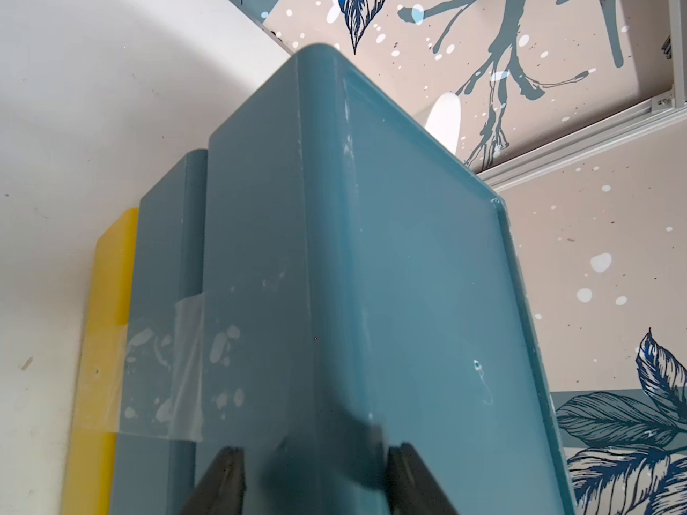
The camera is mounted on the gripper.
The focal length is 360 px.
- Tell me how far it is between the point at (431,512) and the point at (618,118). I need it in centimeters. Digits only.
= 85.2
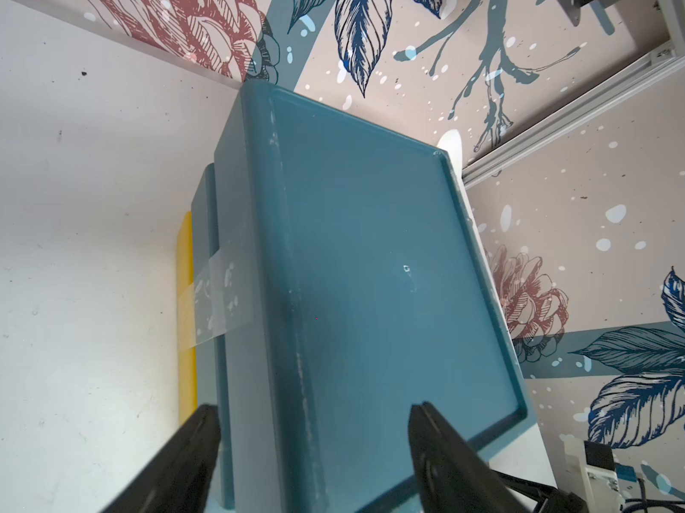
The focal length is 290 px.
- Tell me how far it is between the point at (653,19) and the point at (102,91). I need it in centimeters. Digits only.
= 89.5
